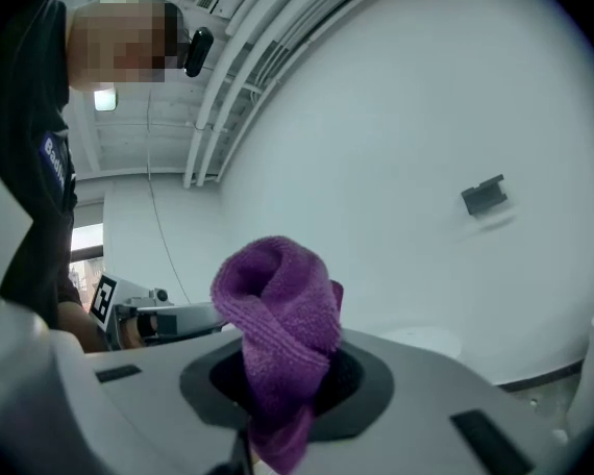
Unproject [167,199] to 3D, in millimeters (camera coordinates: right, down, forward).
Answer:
(-1612, -501, 1607)

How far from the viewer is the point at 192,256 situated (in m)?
1.58

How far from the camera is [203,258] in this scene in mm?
1657

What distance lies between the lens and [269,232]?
4.441 ft

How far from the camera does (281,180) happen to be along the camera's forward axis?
1.18m

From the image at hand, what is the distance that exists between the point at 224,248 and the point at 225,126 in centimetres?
152.3

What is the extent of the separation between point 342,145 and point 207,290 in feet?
5.99

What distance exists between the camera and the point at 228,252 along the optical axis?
186.5 cm

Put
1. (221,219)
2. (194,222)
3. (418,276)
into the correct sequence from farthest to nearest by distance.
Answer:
(221,219)
(194,222)
(418,276)

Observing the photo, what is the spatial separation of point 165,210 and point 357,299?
217.5 cm

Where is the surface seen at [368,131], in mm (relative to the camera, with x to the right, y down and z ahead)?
(369, -542, 702)

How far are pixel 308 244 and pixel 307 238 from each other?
4.3cm

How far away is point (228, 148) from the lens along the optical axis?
5.830 ft

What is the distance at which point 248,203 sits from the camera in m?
1.55

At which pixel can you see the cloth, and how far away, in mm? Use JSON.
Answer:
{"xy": [276, 303], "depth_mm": 68}

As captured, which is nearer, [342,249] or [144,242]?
[342,249]

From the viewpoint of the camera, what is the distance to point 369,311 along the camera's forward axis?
804 mm
